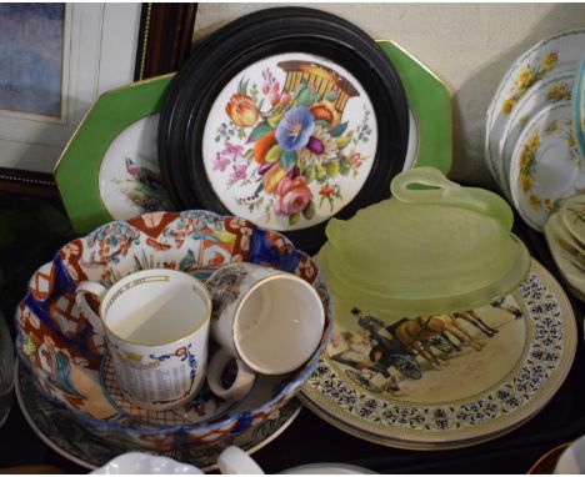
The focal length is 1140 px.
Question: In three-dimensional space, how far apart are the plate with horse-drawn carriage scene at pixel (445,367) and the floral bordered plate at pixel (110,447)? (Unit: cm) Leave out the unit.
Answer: 28.1

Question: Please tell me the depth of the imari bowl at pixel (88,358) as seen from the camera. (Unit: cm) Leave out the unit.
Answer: 93.3

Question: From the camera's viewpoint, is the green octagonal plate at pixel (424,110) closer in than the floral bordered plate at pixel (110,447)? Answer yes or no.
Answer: no

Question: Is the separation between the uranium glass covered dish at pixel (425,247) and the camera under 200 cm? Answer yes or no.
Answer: yes

